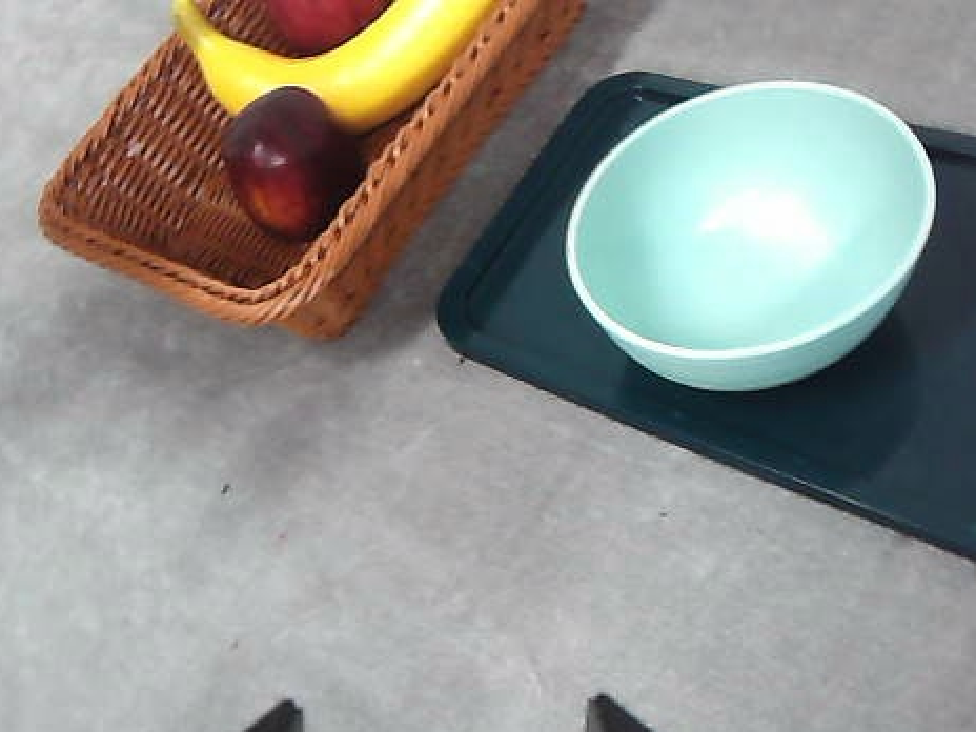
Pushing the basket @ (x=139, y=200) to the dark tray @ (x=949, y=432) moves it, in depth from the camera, closer
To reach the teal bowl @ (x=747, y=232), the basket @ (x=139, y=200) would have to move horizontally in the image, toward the right.
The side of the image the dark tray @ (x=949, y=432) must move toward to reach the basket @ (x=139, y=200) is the left.
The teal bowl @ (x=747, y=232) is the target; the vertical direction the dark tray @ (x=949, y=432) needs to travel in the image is up.
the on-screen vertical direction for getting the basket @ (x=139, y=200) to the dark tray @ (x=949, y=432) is down
